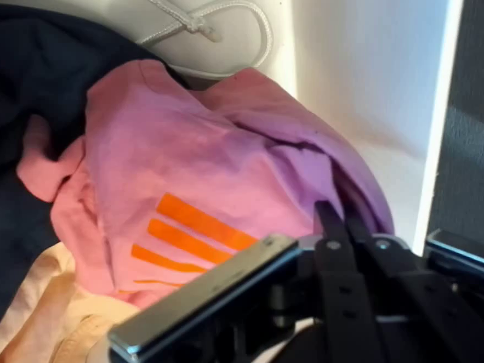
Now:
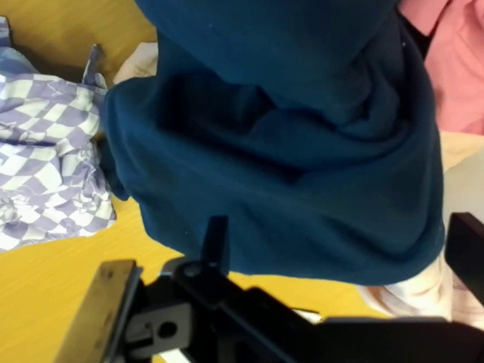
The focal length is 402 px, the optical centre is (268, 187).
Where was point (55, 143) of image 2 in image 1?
out of view
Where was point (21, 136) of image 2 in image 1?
out of view
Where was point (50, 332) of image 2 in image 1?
out of view
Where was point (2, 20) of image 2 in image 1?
out of view
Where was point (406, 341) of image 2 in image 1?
on the gripper
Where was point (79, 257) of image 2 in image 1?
out of view
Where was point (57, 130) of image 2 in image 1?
out of view
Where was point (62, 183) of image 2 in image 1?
out of view
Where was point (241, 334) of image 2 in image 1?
on the gripper
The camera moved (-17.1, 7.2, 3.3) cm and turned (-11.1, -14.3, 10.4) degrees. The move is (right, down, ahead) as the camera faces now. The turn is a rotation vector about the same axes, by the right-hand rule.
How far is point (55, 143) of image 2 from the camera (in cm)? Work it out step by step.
In image 1: out of view, so can't triangulate
Depth ≈ 26.1 cm
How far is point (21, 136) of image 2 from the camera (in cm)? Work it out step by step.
In image 1: out of view, so can't triangulate
Depth ≈ 24.7 cm
